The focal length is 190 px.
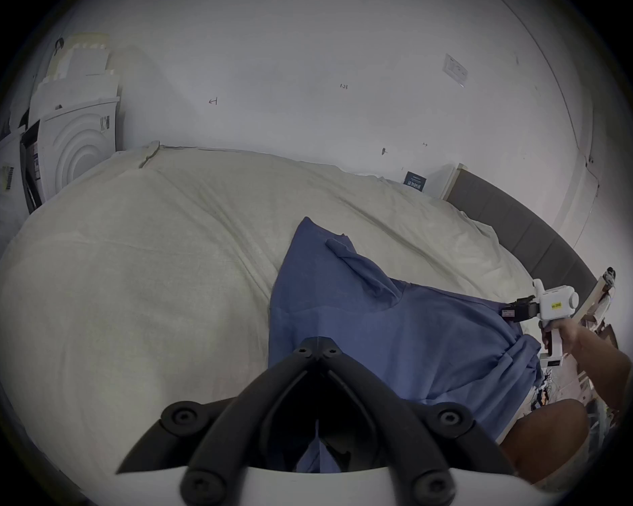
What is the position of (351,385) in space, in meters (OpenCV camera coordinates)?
(0.014, 0.052, 0.063)

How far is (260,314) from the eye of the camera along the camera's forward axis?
0.654 ft

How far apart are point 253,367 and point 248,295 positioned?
8.5cm

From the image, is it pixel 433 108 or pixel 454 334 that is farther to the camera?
pixel 433 108

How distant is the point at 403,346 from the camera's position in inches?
7.62

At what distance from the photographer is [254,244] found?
0.925ft

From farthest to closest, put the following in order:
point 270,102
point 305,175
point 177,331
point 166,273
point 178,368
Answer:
1. point 270,102
2. point 305,175
3. point 166,273
4. point 177,331
5. point 178,368

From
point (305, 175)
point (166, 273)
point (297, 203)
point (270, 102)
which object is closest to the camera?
point (166, 273)

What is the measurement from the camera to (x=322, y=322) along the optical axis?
196 millimetres

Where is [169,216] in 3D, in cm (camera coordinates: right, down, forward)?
(-26.1, -6.5, 27.4)

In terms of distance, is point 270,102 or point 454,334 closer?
point 454,334

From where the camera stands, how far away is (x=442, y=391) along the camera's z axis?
149mm

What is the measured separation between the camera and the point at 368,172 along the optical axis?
107.2cm

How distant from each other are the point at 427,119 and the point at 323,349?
1.358 meters

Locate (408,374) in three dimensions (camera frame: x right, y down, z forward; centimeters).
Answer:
(10.1, 13.3, 16.6)

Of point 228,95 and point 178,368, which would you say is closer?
point 178,368

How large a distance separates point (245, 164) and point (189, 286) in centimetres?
55.7

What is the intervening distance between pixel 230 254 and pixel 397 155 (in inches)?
45.42

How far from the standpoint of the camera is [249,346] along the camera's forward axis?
168 millimetres

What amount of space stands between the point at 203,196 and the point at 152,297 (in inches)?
10.21

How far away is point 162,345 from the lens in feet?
0.441

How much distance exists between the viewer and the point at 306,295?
0.226m

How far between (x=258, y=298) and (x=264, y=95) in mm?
1000
